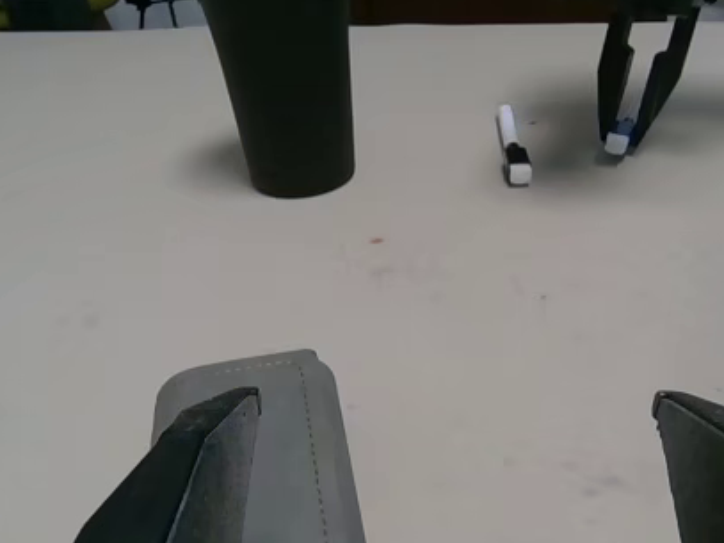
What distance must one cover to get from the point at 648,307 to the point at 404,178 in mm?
169

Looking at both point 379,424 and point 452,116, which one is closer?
point 379,424

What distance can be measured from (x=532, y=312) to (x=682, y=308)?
58mm

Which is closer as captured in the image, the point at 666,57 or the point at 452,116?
the point at 666,57

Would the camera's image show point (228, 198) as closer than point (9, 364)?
No

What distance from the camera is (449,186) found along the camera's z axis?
389 mm

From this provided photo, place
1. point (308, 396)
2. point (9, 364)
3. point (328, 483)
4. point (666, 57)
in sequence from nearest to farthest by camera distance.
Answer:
1. point (328, 483)
2. point (308, 396)
3. point (9, 364)
4. point (666, 57)

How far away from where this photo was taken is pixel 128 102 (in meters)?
0.577

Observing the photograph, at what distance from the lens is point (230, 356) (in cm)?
27.7

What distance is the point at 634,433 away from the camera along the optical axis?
21.8 cm

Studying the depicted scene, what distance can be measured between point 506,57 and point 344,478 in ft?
1.543

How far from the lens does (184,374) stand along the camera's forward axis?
0.740 feet

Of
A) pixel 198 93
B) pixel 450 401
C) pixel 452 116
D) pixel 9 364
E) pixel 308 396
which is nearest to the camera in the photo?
pixel 308 396

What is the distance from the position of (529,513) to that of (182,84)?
0.508 metres

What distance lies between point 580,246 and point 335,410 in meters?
0.159

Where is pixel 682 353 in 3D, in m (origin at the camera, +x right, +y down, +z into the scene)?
(0.117, 0.030, 0.249)

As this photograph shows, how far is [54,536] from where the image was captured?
0.209 metres

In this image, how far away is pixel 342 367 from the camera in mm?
264

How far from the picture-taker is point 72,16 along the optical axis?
1.562 m

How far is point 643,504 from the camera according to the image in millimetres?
194

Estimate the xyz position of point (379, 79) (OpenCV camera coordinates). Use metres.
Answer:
(0.015, -0.150, 0.565)

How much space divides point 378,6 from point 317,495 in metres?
1.975

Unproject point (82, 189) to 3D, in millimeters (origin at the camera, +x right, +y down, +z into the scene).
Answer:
(-168, -49, 434)
